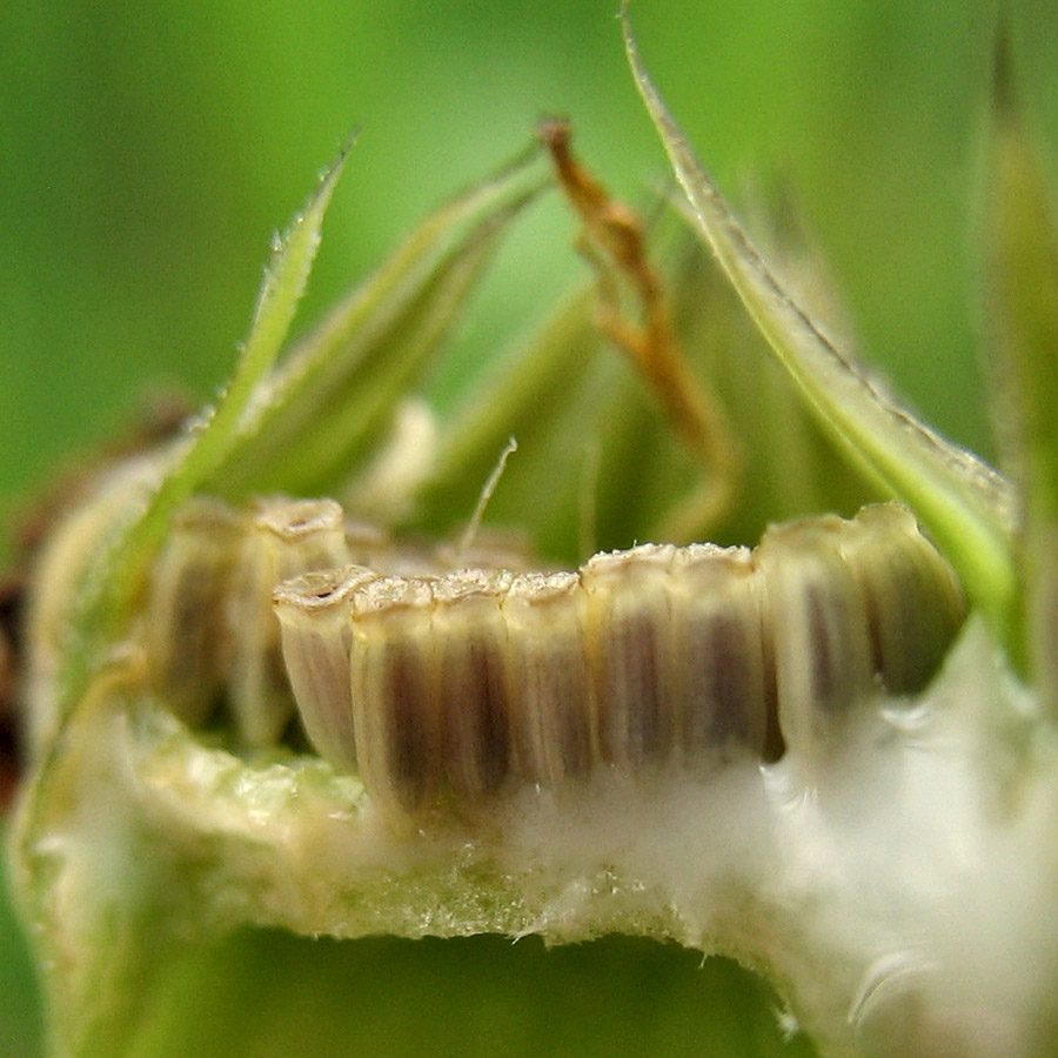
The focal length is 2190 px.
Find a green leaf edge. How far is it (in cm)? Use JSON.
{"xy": [855, 400], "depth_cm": 3.0}
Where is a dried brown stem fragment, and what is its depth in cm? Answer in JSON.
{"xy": [645, 332], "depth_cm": 3.7}
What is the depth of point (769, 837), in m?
0.031
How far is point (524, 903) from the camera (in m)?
0.032
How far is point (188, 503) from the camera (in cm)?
3.5
